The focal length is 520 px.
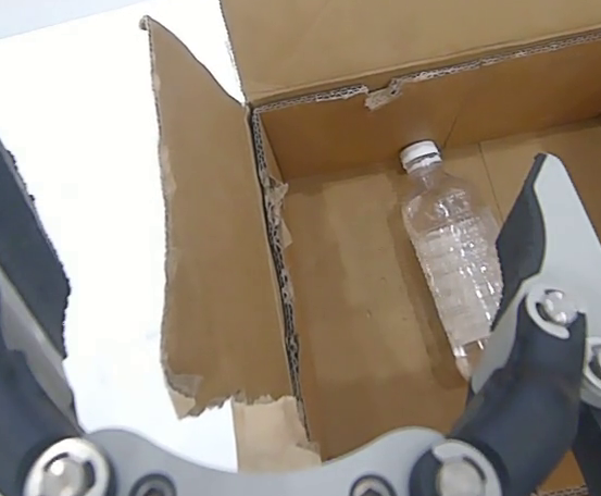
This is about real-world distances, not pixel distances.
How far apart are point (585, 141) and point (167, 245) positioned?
1.358ft

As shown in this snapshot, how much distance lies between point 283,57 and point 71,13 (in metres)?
1.188

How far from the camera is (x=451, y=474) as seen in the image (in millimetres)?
72

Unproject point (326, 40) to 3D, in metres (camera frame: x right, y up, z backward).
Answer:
(0.017, 0.124, -0.300)

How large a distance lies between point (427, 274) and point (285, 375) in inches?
7.32

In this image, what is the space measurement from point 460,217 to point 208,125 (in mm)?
244

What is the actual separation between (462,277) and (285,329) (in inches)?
6.90

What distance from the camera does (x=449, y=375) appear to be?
0.441m

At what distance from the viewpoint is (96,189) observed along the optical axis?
1.589 ft

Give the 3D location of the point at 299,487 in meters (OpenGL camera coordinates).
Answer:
(0.000, -0.030, -0.072)

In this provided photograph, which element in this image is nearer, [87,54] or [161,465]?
[161,465]

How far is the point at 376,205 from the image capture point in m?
0.466

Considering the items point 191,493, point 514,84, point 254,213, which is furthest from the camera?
point 514,84

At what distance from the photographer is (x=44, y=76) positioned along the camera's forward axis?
50.8 centimetres

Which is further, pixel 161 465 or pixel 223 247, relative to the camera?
pixel 223 247

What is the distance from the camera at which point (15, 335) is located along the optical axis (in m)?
0.090

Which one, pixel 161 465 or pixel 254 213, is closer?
pixel 161 465

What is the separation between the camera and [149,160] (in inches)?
19.11

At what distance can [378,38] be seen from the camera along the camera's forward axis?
0.302m

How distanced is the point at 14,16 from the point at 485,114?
4.348 ft

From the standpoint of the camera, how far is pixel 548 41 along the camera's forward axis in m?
0.313

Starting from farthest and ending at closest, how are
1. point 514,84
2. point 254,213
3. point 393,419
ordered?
point 393,419, point 514,84, point 254,213

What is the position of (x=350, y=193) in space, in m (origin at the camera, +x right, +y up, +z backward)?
(0.045, 0.049, -0.470)
